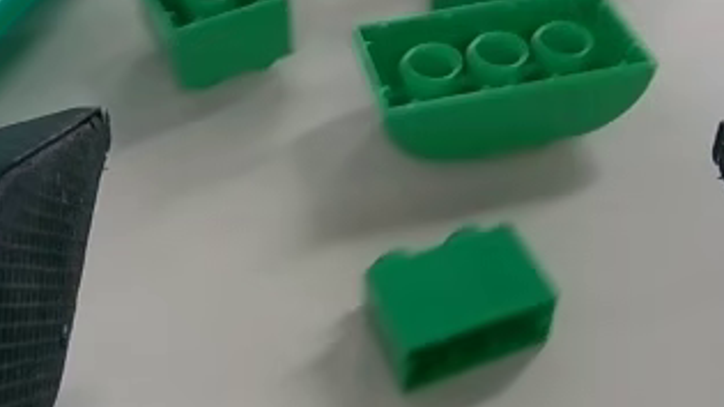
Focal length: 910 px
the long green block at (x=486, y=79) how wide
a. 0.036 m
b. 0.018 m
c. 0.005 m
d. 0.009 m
a

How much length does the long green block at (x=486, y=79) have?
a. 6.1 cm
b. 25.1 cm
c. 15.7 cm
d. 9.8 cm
a

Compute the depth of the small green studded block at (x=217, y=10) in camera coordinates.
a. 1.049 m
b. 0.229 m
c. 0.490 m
b

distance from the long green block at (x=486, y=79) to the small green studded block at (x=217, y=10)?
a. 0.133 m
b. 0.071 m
b

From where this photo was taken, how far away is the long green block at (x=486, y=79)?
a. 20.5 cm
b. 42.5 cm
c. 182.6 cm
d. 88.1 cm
a

